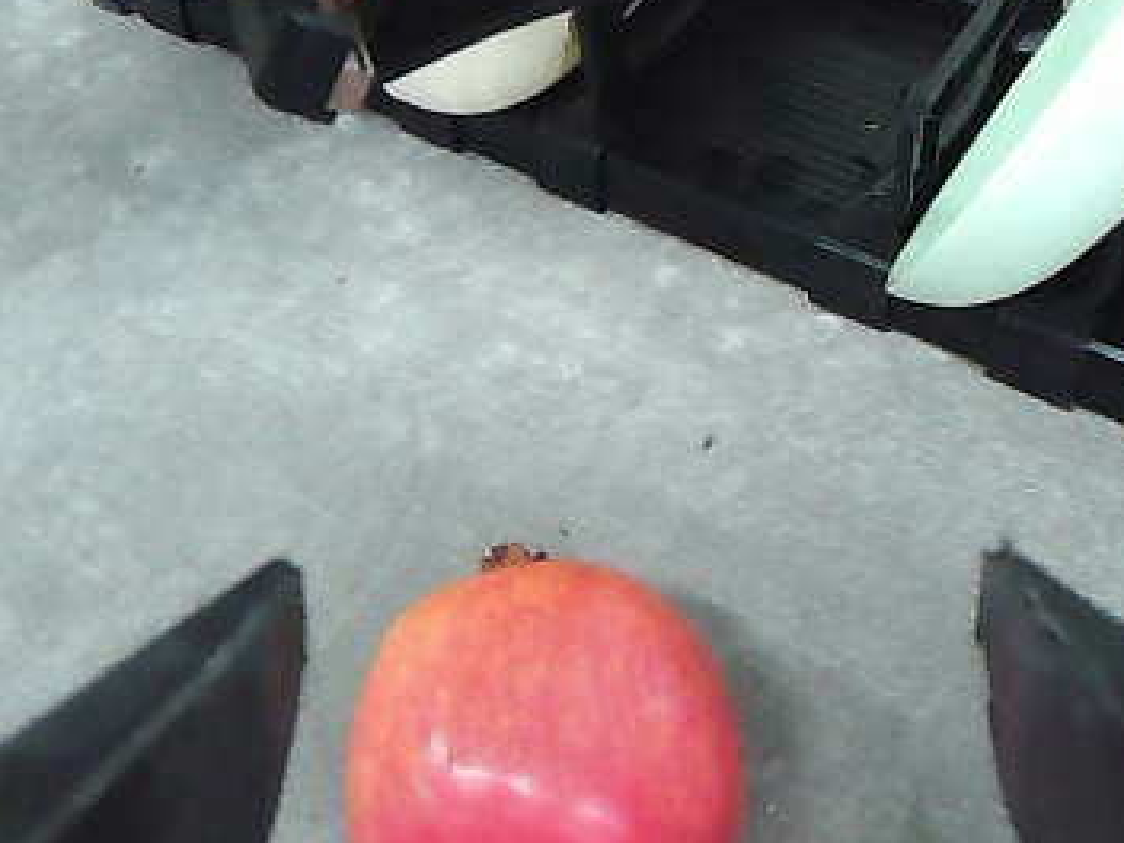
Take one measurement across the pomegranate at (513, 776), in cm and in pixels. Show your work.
Actual size ~ 7.5 cm
Edge pixels: (348, 742), (741, 824)
Size in pixels = sqrt((741 - 348)**2 + (824 - 742)**2) = 401 px
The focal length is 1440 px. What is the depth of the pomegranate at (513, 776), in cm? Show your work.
Depth = focal length * actual size / size in pixels = 1440 * 7.5 / 401 = 26.9 cm
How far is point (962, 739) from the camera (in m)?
0.314
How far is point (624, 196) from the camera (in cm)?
41.4
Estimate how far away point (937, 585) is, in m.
0.337
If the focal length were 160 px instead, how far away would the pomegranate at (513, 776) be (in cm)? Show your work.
Depth = focal length * actual size / size in pixels = 160 * 7.5 / 401 = 3.0 cm
